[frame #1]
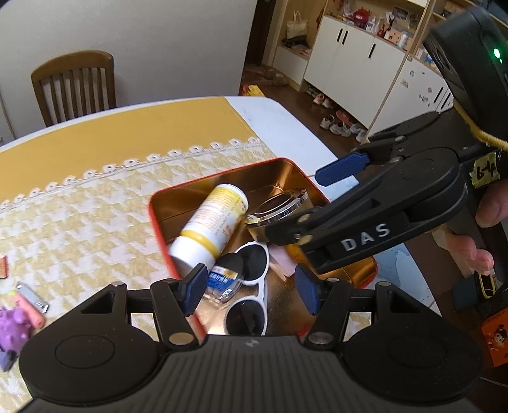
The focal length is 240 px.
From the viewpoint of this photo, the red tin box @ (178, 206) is 25.3 cm away.
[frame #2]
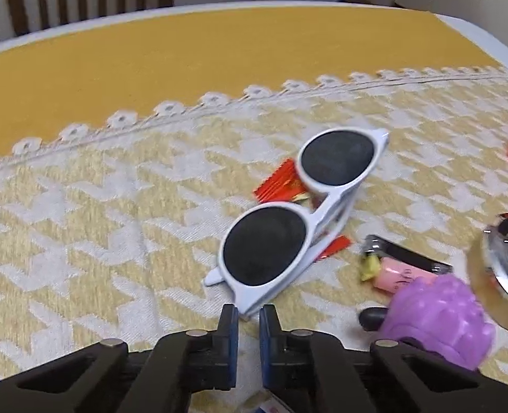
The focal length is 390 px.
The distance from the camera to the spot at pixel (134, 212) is 20.3 cm.
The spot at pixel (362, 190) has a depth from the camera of 23.5 cm.
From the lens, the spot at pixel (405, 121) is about 29.2 cm away.
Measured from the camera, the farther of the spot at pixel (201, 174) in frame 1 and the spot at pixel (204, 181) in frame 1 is the spot at pixel (201, 174) in frame 1.
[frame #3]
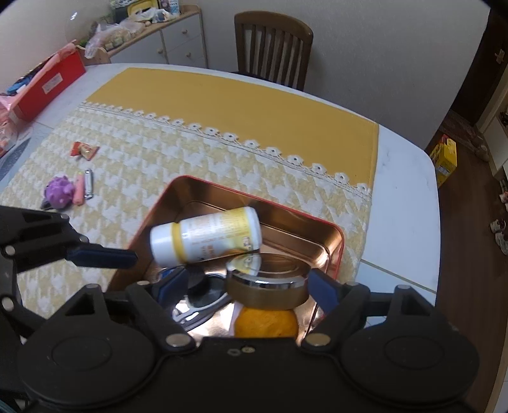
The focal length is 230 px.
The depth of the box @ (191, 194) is 25.6 cm.
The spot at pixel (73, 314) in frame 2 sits 16.1 cm from the camera.
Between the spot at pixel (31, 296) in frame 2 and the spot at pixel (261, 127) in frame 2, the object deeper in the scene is the spot at pixel (261, 127) in frame 2.
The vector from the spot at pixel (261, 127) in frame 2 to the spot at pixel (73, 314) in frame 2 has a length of 16.9 cm.
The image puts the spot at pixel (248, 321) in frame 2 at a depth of 16.9 cm.
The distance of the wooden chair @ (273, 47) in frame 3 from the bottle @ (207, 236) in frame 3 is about 102.9 cm.
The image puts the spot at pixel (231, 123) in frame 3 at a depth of 35.9 cm.
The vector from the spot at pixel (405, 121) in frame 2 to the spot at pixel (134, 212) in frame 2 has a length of 21.9 cm.
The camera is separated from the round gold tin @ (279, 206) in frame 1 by 22.8 cm.
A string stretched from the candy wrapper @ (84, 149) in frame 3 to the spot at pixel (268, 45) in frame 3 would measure 94.3 cm.
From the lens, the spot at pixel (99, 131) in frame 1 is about 34.6 cm away.
